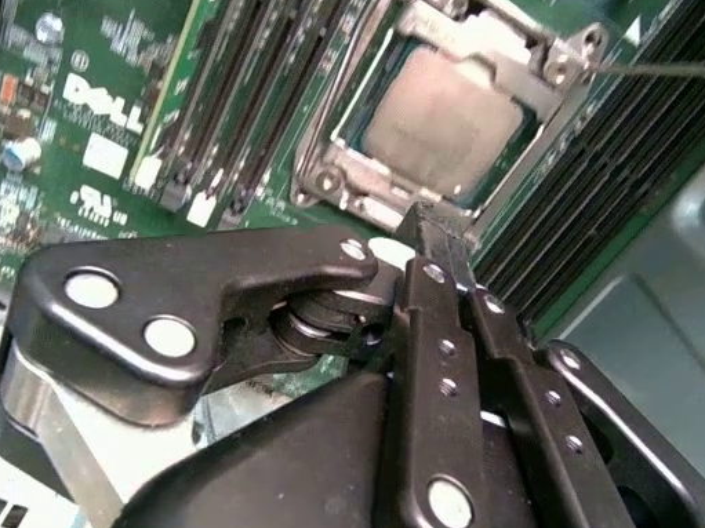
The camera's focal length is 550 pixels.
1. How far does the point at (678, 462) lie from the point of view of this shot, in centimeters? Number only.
9.8
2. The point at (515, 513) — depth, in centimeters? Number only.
7.5
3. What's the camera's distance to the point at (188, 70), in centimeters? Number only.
16.5
